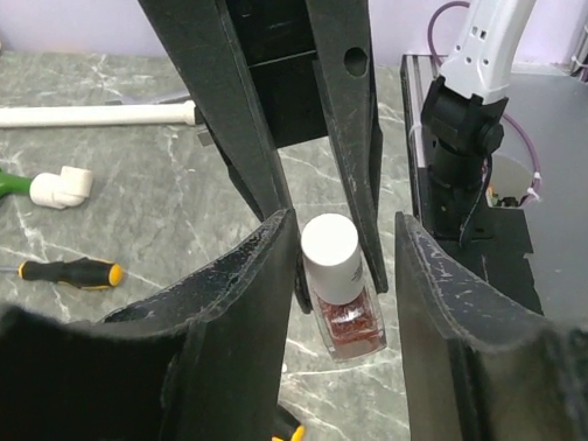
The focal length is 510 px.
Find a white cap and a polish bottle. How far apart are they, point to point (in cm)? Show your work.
White cap: pixel (331, 251), depth ≈ 13.4 cm
Polish bottle: pixel (344, 300), depth ≈ 15.3 cm
Gap in the image plane ≈ 1.8 cm
Depth gap = 15.3 - 13.4 = 1.9 cm
Distance = √(gap in the image plane² + depth gap²) = √(1.8² + 1.9²) = 2.6 cm
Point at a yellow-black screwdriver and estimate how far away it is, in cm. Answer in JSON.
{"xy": [88, 274], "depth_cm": 49.5}
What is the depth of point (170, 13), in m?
0.15
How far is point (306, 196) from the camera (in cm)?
61.8
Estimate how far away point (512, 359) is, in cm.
3.8
